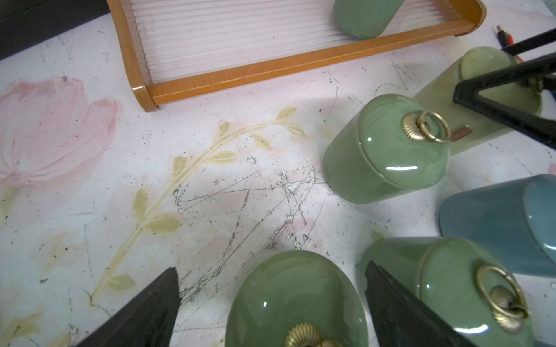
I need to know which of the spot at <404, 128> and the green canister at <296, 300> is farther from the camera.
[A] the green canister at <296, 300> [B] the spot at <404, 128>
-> [B] the spot at <404, 128>
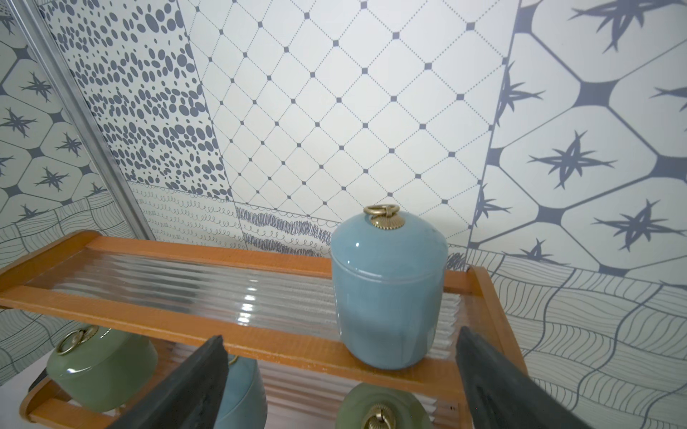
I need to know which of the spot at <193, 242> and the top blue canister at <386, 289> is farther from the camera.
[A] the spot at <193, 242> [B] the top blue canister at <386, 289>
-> [A] the spot at <193, 242>
